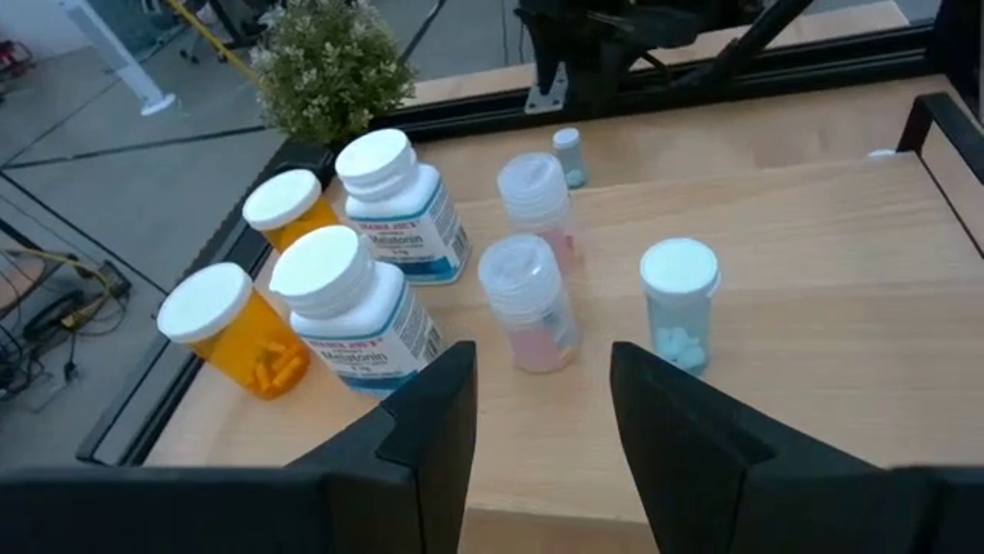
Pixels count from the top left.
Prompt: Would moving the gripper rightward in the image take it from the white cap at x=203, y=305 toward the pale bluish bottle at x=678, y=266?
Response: yes

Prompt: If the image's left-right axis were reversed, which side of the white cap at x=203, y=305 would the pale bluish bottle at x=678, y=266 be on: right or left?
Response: left

